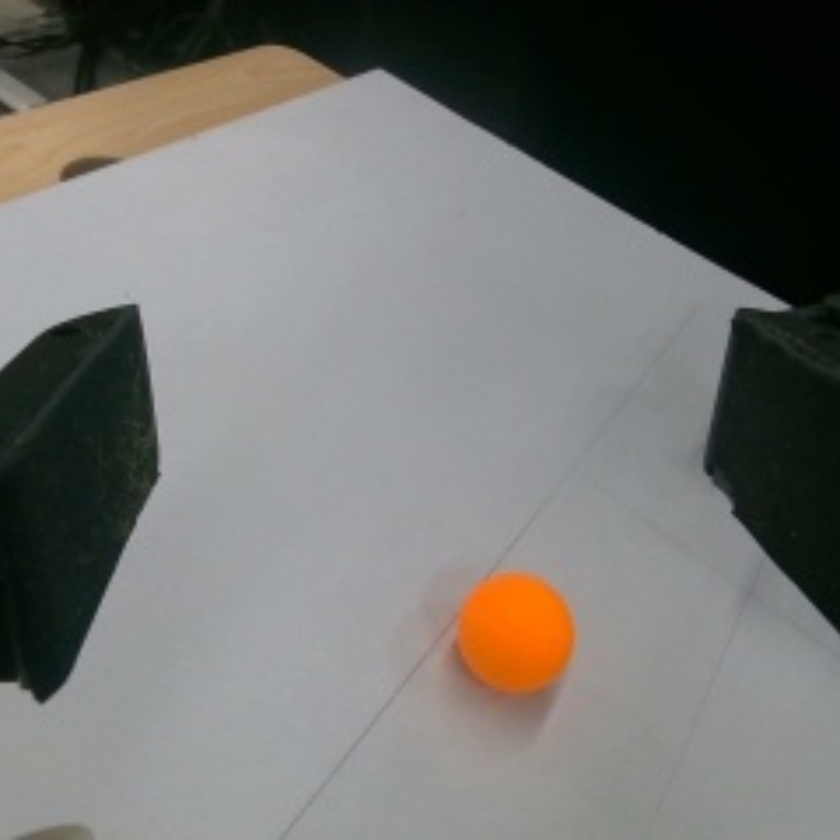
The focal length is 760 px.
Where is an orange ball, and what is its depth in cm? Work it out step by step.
Position in the image: (516, 624)
Opposite edges: (516, 572), (516, 691)
Apparent size = 691 − 572 = 119 px
Actual size ≈ 3.9 cm
Depth = focal length × actual size ÷ apparent size = 760 × 3.9 ÷ 119 = 24.9 cm
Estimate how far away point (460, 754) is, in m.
0.253
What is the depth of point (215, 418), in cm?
32.2
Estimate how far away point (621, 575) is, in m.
0.320
